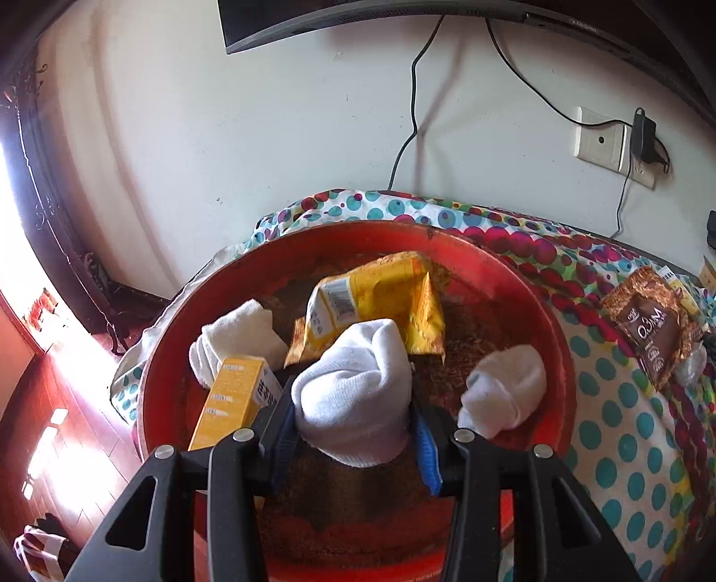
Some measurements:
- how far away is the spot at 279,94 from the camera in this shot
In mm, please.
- 366 millimeters
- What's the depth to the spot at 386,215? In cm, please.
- 37.0 centimeters
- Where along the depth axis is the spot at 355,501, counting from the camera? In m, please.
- 0.134 meters
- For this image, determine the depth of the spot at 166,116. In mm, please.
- 447 millimeters
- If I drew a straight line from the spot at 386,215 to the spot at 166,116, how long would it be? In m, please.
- 0.641 meters
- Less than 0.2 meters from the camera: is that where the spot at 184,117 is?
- No
